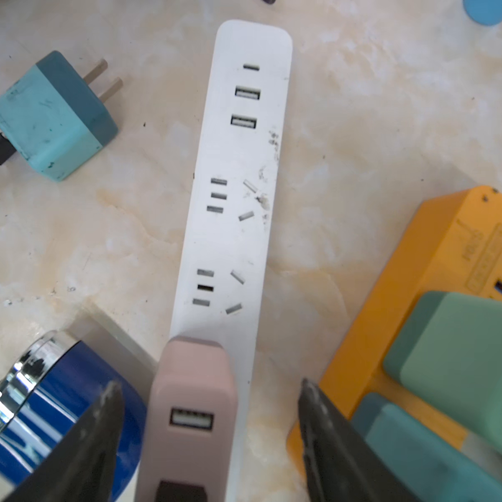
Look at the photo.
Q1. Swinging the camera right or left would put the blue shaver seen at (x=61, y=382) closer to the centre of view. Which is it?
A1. Left

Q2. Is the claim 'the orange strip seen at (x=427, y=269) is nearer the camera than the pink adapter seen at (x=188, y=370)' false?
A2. Yes

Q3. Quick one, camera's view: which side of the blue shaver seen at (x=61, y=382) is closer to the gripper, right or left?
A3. Right

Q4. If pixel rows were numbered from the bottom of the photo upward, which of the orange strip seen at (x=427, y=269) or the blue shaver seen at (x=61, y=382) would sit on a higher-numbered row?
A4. The orange strip

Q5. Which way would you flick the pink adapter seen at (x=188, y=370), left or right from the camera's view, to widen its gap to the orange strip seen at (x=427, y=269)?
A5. Left

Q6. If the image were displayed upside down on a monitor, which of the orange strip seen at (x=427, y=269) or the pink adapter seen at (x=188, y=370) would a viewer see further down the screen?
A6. The orange strip

